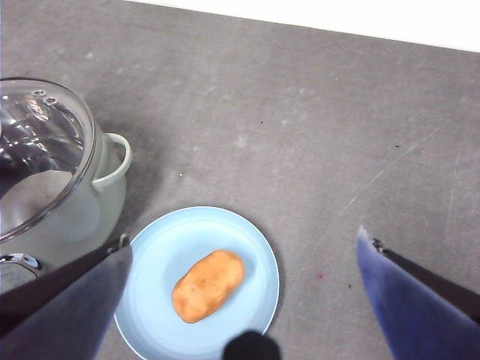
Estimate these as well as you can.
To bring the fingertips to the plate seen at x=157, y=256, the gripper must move eleven centimetres to the left, eighteen centimetres down and twenty-six centimetres forward.
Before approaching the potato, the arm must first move four centimetres to the left and seventeen centimetres down.
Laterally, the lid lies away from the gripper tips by twenty-nine centimetres to the left.
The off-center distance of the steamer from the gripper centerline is eighteen centimetres to the left.
